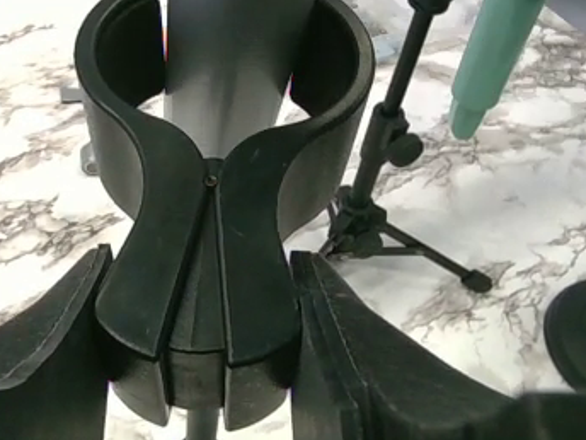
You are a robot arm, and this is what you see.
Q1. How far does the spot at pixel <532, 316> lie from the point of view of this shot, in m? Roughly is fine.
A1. It's 0.51 metres away.

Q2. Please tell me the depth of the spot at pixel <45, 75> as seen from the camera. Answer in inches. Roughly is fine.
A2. Around 23 inches.

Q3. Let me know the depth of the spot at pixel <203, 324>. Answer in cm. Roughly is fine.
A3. That's 11 centimetres.

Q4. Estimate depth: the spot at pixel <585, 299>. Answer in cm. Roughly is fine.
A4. 52 centimetres from the camera.

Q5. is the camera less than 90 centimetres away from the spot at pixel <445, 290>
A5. Yes

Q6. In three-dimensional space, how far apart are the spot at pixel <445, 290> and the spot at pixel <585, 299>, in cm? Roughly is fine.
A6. Straight line: 10 centimetres.

